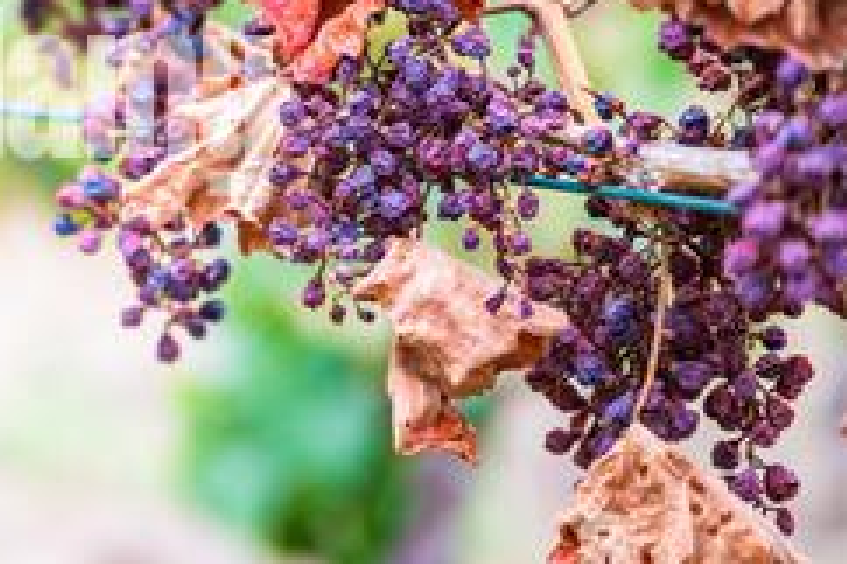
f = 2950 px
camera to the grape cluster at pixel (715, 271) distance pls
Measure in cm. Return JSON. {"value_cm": 100.7}
